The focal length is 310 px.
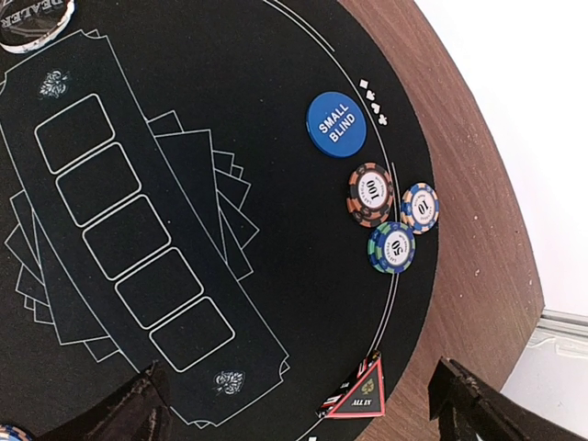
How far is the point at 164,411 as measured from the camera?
84mm

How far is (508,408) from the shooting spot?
0.182 feet

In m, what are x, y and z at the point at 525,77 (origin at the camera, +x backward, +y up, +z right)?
(-0.243, 0.147, 0.238)

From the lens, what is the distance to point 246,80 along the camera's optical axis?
190mm

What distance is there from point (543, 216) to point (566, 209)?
0.118 feet

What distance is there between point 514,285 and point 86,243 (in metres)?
0.448

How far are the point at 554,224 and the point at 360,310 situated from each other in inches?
12.30

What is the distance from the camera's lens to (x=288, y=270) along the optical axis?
0.661 feet

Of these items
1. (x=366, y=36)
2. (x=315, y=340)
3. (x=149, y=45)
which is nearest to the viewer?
(x=149, y=45)

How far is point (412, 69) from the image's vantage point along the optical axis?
0.843 feet

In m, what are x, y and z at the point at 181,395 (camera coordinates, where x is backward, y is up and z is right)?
(-0.169, -0.114, -0.075)

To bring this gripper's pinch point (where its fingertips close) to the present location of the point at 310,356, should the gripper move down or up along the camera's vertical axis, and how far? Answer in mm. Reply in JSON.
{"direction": "down", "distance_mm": 44}

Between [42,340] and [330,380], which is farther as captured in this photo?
[330,380]

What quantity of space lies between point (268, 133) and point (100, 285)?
0.140m

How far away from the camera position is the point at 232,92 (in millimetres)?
186

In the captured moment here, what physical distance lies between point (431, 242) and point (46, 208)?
0.945 ft

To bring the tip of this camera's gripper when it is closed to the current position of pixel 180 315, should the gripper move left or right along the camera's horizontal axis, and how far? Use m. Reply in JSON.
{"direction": "left", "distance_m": 0.072}

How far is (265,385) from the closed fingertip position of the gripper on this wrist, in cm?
12.0

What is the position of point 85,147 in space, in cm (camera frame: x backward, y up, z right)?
(-14.9, 4.1, -12.3)

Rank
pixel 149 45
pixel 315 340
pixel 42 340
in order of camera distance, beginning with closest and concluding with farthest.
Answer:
pixel 42 340, pixel 149 45, pixel 315 340

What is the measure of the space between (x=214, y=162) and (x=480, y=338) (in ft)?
1.109

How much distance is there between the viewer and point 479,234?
11.59 inches

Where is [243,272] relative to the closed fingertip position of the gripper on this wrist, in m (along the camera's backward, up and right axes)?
(-0.097, 0.021, -0.035)

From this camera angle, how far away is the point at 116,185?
0.516 feet

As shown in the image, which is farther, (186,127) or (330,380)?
(330,380)

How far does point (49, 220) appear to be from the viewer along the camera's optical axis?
139 mm
